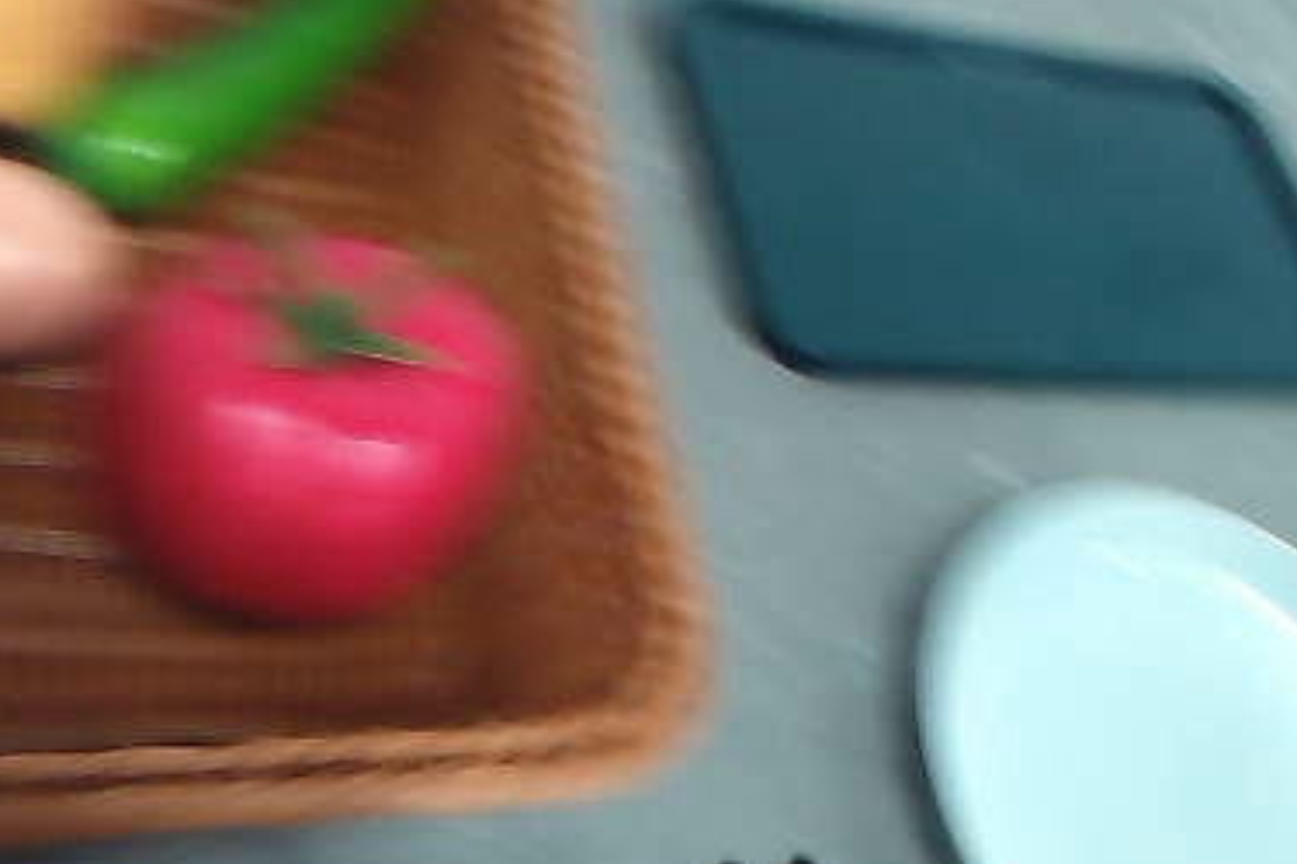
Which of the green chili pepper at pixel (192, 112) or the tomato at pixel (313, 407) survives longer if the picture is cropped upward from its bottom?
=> the green chili pepper
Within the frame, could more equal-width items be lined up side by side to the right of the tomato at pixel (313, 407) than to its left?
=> yes
